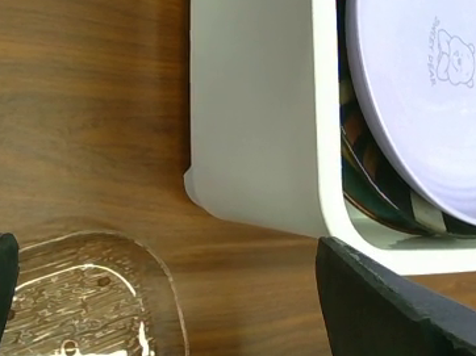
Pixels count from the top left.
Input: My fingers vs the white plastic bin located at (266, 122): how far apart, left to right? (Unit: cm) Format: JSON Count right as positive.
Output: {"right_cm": 4.5}
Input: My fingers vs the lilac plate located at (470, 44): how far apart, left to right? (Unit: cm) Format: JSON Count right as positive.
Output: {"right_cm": 17.5}
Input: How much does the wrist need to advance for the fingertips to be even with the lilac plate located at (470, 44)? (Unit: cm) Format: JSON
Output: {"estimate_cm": 17.3}
